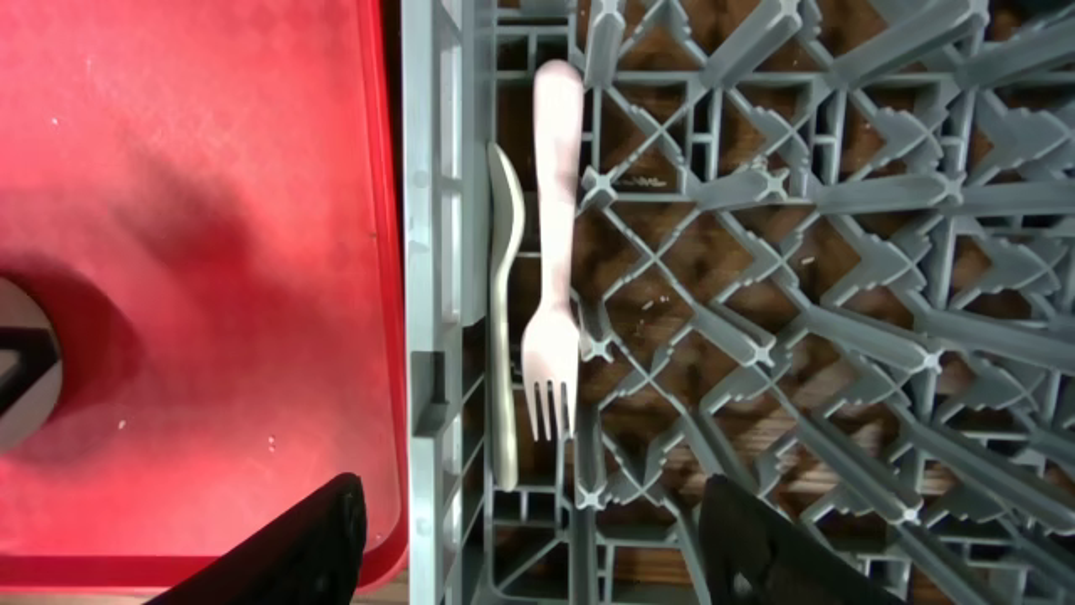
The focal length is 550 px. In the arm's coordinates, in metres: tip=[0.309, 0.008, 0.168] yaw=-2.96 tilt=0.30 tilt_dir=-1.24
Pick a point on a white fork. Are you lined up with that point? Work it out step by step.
White fork: at (555, 320)
Spot straight below the gripper: (548, 341)
Offset right in the picture ≈ 0.003 m
Offset up in the picture ≈ 0.010 m
Picture right, in the arm's axes = (cos(yaw), sin(yaw)) = (cos(-2.96), sin(-2.96)) = (-0.984, -0.181)
Picture up, in the arm's axes = (-sin(yaw), cos(yaw)) = (0.181, -0.984)
Move = offset right · picture right + offset up · picture up = 0.003 · (-0.984, -0.181) + 0.010 · (0.181, -0.984) = (-0.001, -0.010) m
Goal = tip + move = (0.309, 0.008) + (-0.001, -0.010) = (0.308, -0.002) m
Length of the move = √((-0.001)² + (-0.010)²) = 0.010 m
Lined up (within 0.02 m)? 0.010 < 0.02, so yes
